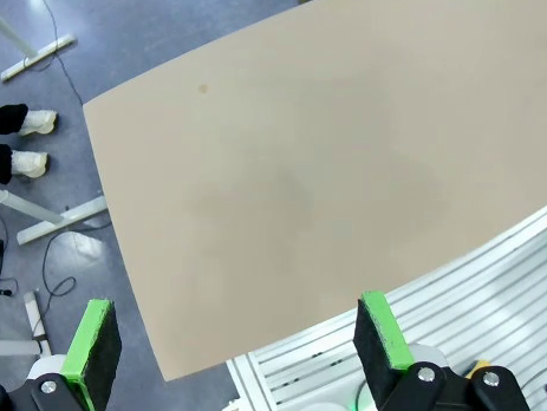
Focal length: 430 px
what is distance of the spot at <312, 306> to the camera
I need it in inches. 27.3 in
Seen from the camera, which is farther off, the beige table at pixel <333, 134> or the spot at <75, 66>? the spot at <75, 66>
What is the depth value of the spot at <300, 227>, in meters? 0.733 m
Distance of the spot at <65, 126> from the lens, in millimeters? 1879 mm
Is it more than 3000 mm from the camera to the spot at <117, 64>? no
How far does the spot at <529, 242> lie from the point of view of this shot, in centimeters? 80.8 cm
